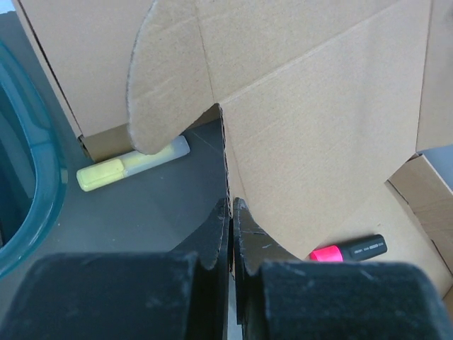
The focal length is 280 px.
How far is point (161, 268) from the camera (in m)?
0.033
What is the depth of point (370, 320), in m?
0.029
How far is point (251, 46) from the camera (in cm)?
15.0
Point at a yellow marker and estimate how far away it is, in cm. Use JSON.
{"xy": [95, 176], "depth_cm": 27.2}
